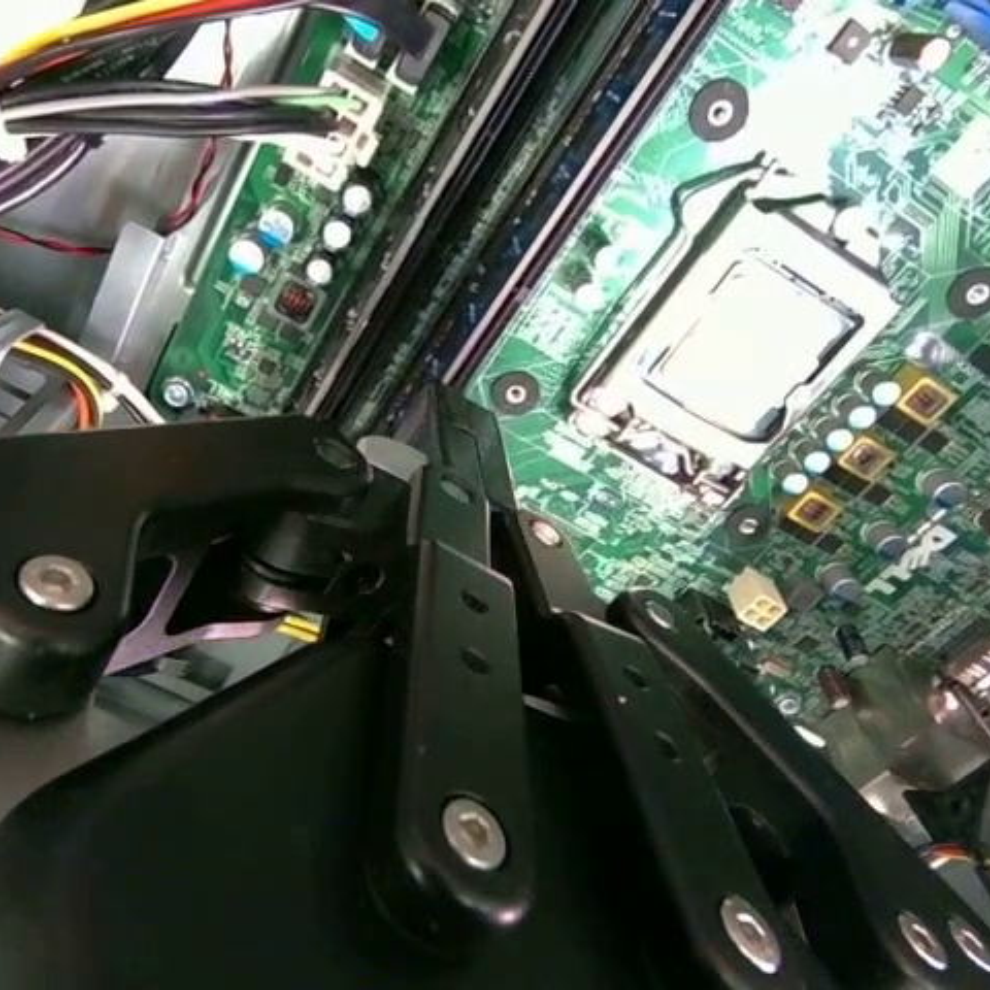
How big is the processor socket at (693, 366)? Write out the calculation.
Actual size ~ 6.5 cm
Opposite edges: (622, 450), (815, 227)
Size in the image = sqrt((815 - 622)**2 + (450 - 227)**2) = 295 px
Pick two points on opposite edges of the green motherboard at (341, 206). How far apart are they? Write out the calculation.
Actual size ~ 3.7 cm
Opposite edges: (250, 164), (399, 234)
Size in the image = sqrt((399 - 250)**2 + (234 - 164)**2) = 165 px
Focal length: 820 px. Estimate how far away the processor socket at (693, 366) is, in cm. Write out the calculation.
Depth = focal length * actual size / size in the image = 820 * 6.5 / 295 = 18.1 cm
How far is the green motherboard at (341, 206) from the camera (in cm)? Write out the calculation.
Depth = focal length * actual size / size in the image = 820 * 3.7 / 165 = 18.4 cm
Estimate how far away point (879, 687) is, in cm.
23.6
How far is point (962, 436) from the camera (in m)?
0.20
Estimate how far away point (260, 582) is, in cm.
11.0
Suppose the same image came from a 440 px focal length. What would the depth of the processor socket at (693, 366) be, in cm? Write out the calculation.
Depth = focal length * actual size / size in the image = 440 * 6.5 / 295 = 9.7 cm
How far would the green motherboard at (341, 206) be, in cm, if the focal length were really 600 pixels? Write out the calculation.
Depth = focal length * actual size / size in the image = 600 * 3.7 / 165 = 13.5 cm
